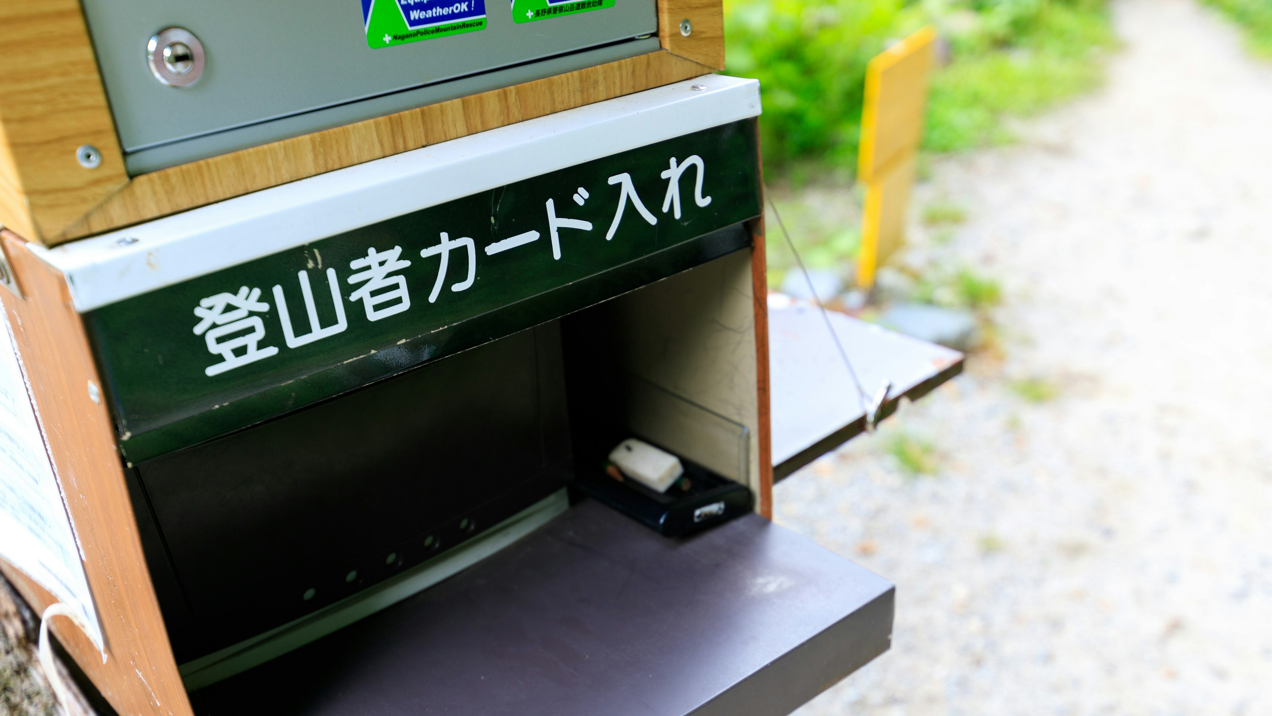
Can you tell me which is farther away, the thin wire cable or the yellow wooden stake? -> yellow wooden stake
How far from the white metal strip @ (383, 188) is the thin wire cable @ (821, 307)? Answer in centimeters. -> 44.9
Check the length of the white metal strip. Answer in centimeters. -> 30.6
